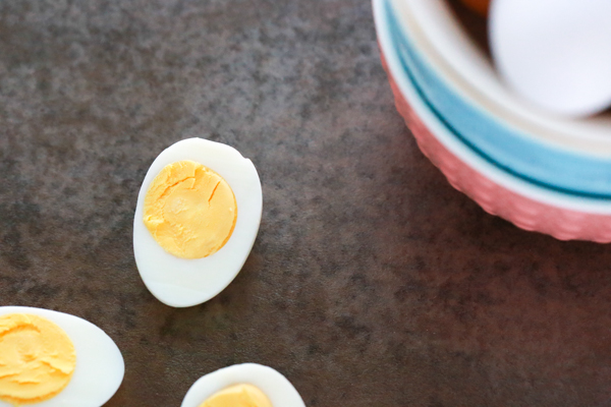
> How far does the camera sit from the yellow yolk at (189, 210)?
The depth is 11.0 in.
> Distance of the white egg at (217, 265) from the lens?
That's 11.2 in.
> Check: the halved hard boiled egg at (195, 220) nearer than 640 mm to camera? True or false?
True
